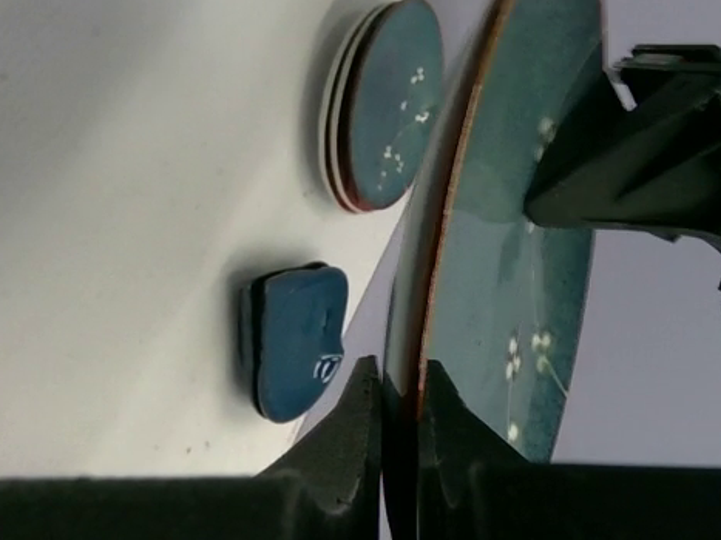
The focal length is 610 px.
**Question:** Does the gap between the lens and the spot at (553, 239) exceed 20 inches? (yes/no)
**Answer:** no

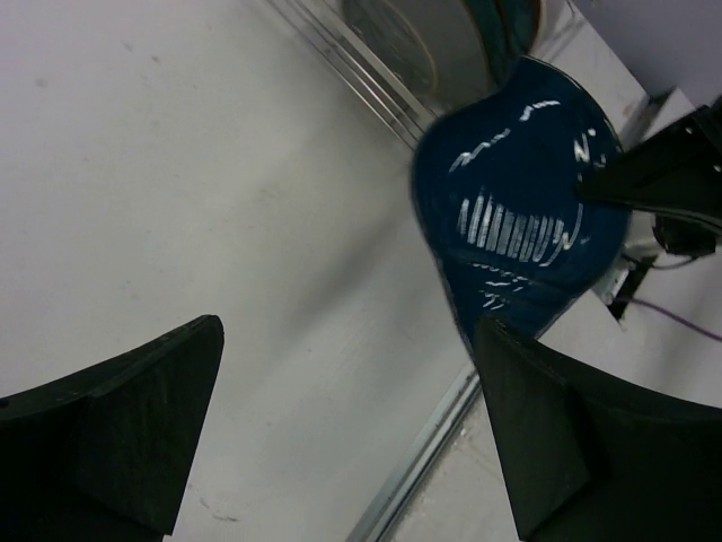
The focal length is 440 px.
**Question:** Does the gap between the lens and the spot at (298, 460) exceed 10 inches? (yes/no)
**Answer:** yes

